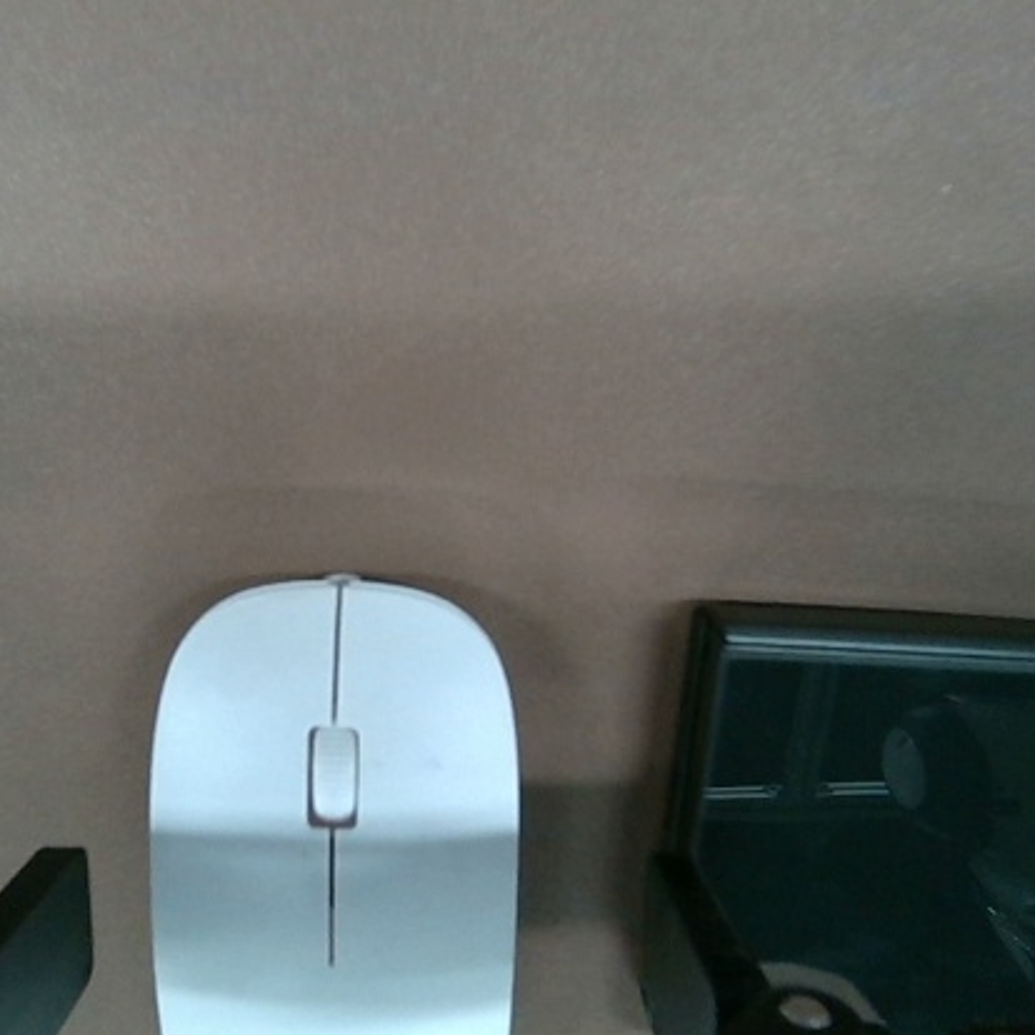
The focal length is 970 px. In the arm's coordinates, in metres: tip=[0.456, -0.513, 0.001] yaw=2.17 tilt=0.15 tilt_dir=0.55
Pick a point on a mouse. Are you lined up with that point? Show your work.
Mouse: at (336, 848)
Spot straight below the gripper: (367, 907)
Error right in the image ≈ -0.003 m
Error up in the image ≈ 0.022 m
Image right, in the arm's axes = (cos(yaw), sin(yaw)) = (cos(2.17), sin(2.17)) = (-0.564, 0.826)
Image up, in the arm's axes = (-sin(yaw), cos(yaw)) = (-0.826, -0.564)
Move = error right · image right + error up · image up = -0.003 · (-0.564, 0.826) + 0.022 · (-0.826, -0.564) = (-0.016, -0.015) m
Goal = tip + move = (0.456, -0.513) + (-0.016, -0.015) = (0.440, -0.528) m
Distance to move = √((-0.016)² + (-0.015)²) = 0.022 m
Lined up (within 0.02 m)? 0.022 ≥ 0.02, so no
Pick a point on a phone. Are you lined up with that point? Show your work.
Phone: at (918, 798)
Spot straight below the gripper: (367, 907)
Error right in the image ≈ 0.088 m
Error up in the image ≈ 0.022 m
Image right, in the arm's axes = (cos(yaw), sin(yaw)) = (cos(2.17), sin(2.17)) = (-0.564, 0.826)
Image up, in the arm's axes = (-sin(yaw), cos(yaw)) = (-0.826, -0.564)
Move = error right · image right + error up · image up = 0.088 · (-0.564, 0.826) + 0.022 · (-0.826, -0.564) = (-0.068, 0.060) m
Goal = tip + move = (0.456, -0.513) + (-0.068, 0.060) = (0.388, -0.453) m
Distance to move = √((-0.068)² + 0.060²) = 0.091 m
Lined up (within 0.02 m)? 0.091 ≥ 0.02, so no
